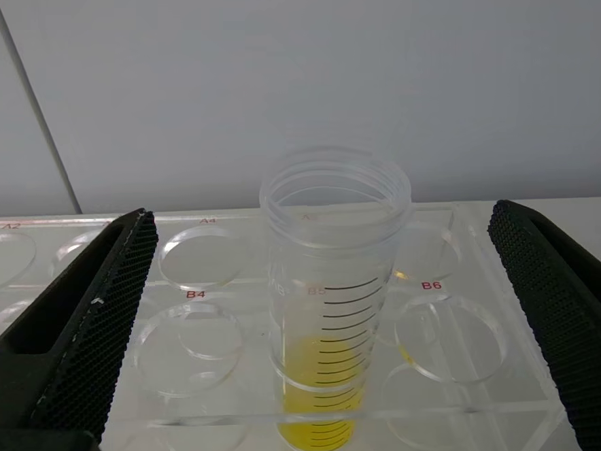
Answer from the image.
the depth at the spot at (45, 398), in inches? 2.6 in
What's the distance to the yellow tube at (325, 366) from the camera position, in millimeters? 108 mm
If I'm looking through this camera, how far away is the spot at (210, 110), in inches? 10.2 in
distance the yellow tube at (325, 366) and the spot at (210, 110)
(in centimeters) 19.1 cm
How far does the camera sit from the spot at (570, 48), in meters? 0.253 m
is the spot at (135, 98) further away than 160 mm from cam Yes
